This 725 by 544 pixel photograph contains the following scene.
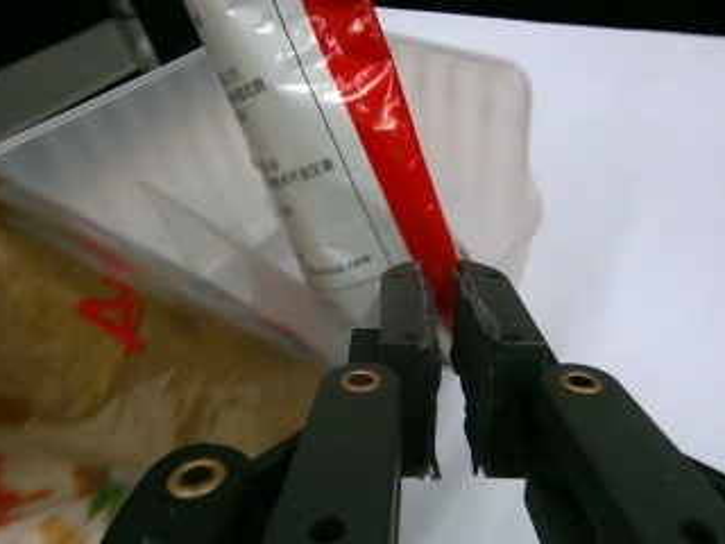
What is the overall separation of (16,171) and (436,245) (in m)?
0.147

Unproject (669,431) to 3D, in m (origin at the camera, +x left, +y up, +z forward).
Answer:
(-0.105, -0.055, 0.160)

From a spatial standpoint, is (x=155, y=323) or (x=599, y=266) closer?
(x=155, y=323)

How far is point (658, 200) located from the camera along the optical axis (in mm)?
235

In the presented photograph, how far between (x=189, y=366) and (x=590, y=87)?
1.034 feet

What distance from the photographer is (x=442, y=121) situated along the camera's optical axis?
0.619 ft

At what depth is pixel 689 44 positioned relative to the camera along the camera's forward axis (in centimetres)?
33.4

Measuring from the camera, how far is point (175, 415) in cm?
10.1

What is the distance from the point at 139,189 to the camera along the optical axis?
20.1 cm

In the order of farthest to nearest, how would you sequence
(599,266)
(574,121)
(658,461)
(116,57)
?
(116,57), (574,121), (599,266), (658,461)

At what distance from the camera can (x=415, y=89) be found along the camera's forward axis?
0.189 m

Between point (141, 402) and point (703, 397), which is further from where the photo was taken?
point (703, 397)

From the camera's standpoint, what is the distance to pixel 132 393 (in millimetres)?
94

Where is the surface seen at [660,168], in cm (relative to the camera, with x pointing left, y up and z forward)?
(-15.9, 5.5, 25.1)

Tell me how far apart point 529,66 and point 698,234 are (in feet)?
0.611

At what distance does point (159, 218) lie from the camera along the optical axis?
0.700 feet

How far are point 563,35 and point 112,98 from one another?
33.5cm
